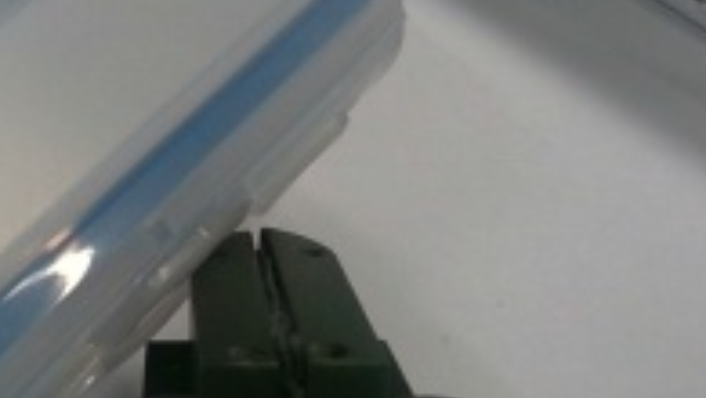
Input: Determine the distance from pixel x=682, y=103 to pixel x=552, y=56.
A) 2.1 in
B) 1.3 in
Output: B
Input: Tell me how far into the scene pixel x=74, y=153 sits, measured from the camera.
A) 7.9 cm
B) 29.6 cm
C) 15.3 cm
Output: C
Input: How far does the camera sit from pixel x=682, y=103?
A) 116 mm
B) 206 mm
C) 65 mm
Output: B
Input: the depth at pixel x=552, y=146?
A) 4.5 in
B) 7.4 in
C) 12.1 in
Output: B
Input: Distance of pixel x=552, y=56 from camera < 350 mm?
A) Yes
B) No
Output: A
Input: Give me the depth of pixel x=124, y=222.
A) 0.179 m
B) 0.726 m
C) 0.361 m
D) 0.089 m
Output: D
